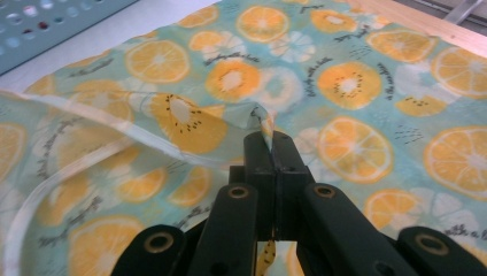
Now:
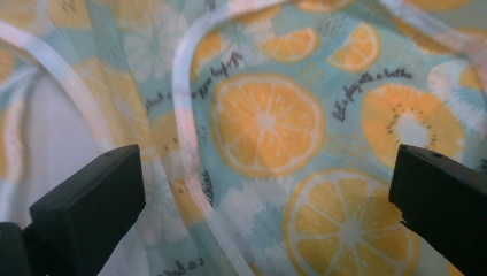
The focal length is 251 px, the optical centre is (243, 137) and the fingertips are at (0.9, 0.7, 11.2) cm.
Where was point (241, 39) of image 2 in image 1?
[104, 184]
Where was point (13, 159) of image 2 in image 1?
out of view
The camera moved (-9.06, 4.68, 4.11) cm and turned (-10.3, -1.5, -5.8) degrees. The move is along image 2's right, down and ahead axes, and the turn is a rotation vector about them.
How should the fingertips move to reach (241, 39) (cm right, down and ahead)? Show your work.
Same point in image 1: (104, 184)
Lens distortion: small
Corrected for the turn = (104, 184) rotated by (10.3, 1.5, 5.8) degrees = (112, 125)
Disparity in x = 112 - 241 = -129 px
Pixels from centre = 112 - 243 = -131 px
Depth = (focal length * move right - pixels from centre * move ahead) / disparity = (251 * (-9.06) - (-131) * 4.11) / (-129) = (-2274.06 - (-538.41)) / (-129) = -1735.65 / (-129) = 13.5 cm
Right of the camera = (x - centre x) * depth / focal length = (241 - 243) * 13.5 / 251 = -0.1 cm
Down from the camera = (y - centre y) * depth / focal length = (39 - 137) * 13.5 / 251 = -5.3 cm
Offset = (right, down, depth) - fingertips = (-0.1, -5.3, 13.5) - (0.9, 0.7, 11.2) = (-1.0, -6.0, 2.3) cm
Between the fingers? no
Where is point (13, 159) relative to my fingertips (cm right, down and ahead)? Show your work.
Same point in image 1: out of view, so can't triangulate
Depth ~ 12.1 cm
Right of the camera = (x - centre x) * depth / focal length = (13 - 243) * 12.1 / 251 = -11.1 cm
Down from the camera = (y - centre y) * depth / focal length = (159 - 137) * 12.1 / 251 = 1.1 cm
Offset = (right, down, depth) - fingertips = (-11.1, 1.1, 12.1) - (0.9, 0.7, 11.2) = (-12.0, 0.4, 0.9) cm
Between the fingers? no
